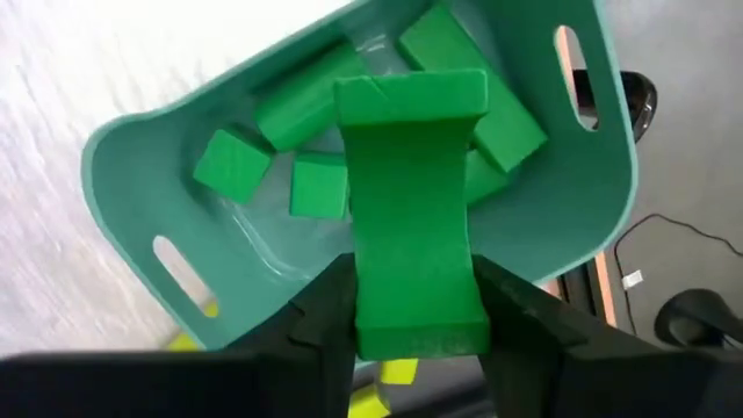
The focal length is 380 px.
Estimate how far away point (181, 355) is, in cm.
3.6
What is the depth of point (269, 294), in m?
0.220
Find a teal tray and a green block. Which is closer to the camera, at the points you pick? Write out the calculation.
Teal tray: at (128, 185), depth ≈ 15.7 cm
Green block: at (413, 209), depth ≈ 8.9 cm
Comparison: 8.9 < 15.7
Closer to the camera: green block
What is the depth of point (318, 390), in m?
0.063
